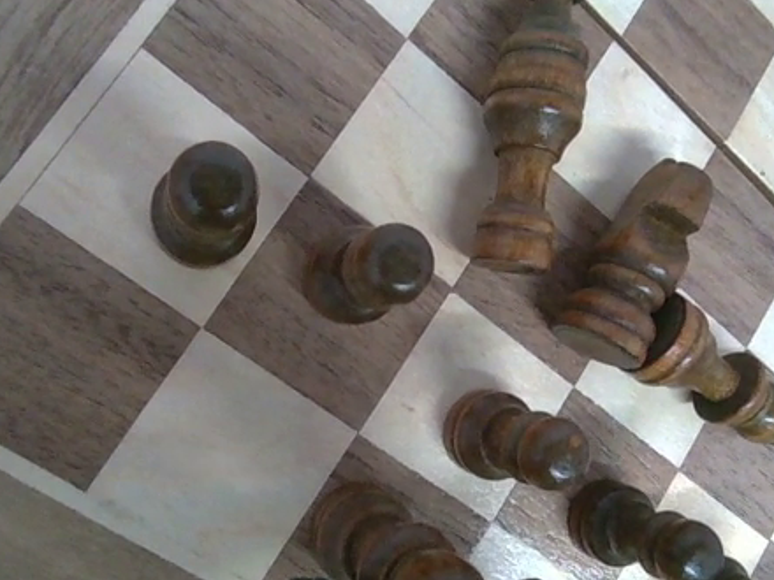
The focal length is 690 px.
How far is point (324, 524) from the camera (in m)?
0.112
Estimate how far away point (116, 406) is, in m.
0.103
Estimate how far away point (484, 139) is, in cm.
12.1
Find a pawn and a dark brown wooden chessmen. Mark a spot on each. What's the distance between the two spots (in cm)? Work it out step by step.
Pawn: pixel (375, 271), depth ≈ 8.9 cm
Dark brown wooden chessmen: pixel (537, 95), depth ≈ 10.7 cm
Gap in the image plane ≈ 3.9 cm
Depth gap = 10.7 - 8.9 = 1.8 cm
Straight-line distance = √(gap in the image plane² + depth gap²) = √(3.9² + 1.8²) = 4.3 cm
